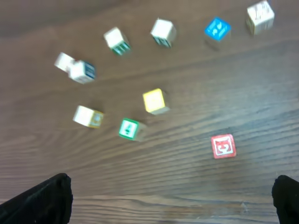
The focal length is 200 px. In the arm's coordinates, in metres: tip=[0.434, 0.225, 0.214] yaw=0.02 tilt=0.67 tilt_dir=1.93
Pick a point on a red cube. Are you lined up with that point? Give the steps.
Red cube: pixel (223, 146)
Going straight down, the gripper lands at: (215, 162)
Error right in the image ≈ 0.014 m
Error up in the image ≈ 0.023 m
Image right, in the arm's axes = (cos(yaw), sin(yaw)) = (cos(0.02), sin(0.02)) = (1.000, 0.020)
Image up, in the arm's axes = (-sin(yaw), cos(yaw)) = (-0.020, 1.000)
Move = error right * image right + error up * image up = 0.014 * (1.000, 0.020) + 0.023 * (-0.020, 1.000) = (0.014, 0.023) m
New position = tip + move = (0.434, 0.225) + (0.014, 0.023) = (0.448, 0.248) m
Distance to move = sqrt(0.014^2 + 0.023^2) = 0.027 m
Lined up (within 0.02 m)? 0.027 >= 0.02, so no
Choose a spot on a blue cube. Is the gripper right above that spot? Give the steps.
Blue cube: pixel (217, 28)
Going straight down, the gripper lands at: (215, 162)
Error right in the image ≈ 0.012 m
Error up in the image ≈ 0.202 m
Image right, in the arm's axes = (cos(yaw), sin(yaw)) = (cos(0.02), sin(0.02)) = (1.000, 0.020)
Image up, in the arm's axes = (-sin(yaw), cos(yaw)) = (-0.020, 1.000)
Move = error right * image right + error up * image up = 0.012 * (1.000, 0.020) + 0.202 * (-0.020, 1.000) = (0.008, 0.202) m
New position = tip + move = (0.434, 0.225) + (0.008, 0.202) = (0.442, 0.427) m
Distance to move = sqrt(0.008^2 + 0.202^2) = 0.202 m
Lined up (within 0.02 m)? 0.202 >= 0.02, so no
